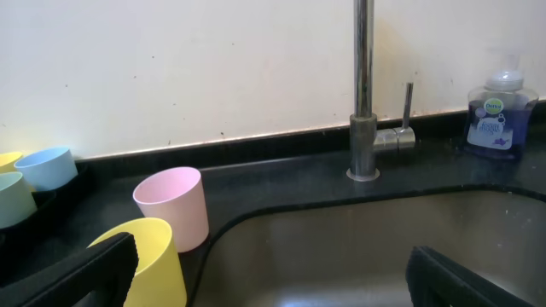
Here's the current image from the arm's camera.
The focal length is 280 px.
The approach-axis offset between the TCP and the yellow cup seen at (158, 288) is 7.5 centimetres.
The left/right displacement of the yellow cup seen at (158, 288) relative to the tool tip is 9.3 centimetres left.
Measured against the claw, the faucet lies right.
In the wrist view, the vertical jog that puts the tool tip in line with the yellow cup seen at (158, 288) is 12.4 centimetres down.
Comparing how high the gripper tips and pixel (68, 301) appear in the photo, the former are higher.
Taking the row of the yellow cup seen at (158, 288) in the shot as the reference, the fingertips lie above it.
